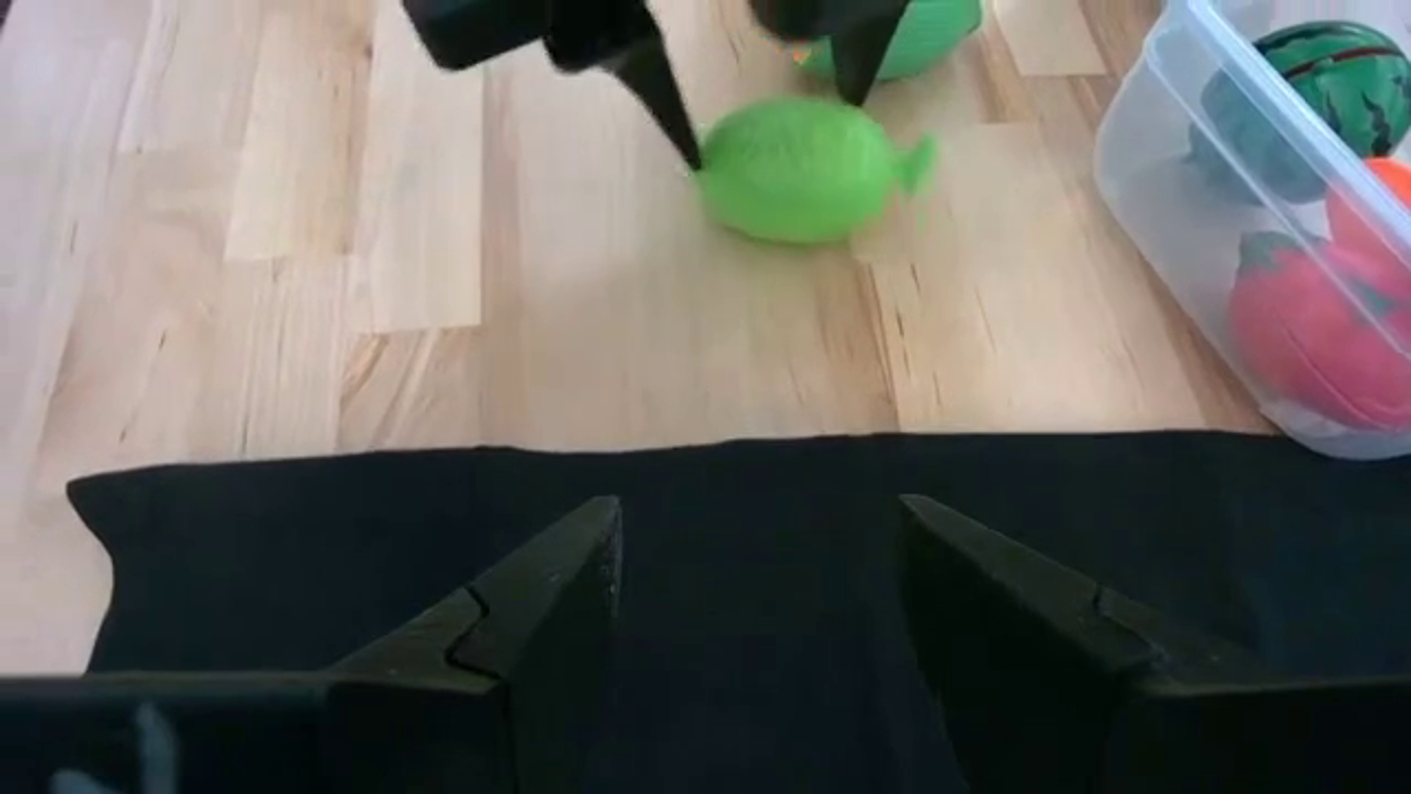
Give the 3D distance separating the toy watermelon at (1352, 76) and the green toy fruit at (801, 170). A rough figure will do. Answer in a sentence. The Euclidean distance from the toy watermelon at (1352, 76) to the green toy fruit at (801, 170) measures 185 mm.
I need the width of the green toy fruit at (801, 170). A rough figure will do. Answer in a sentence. For the green toy fruit at (801, 170), the width is 49 mm.
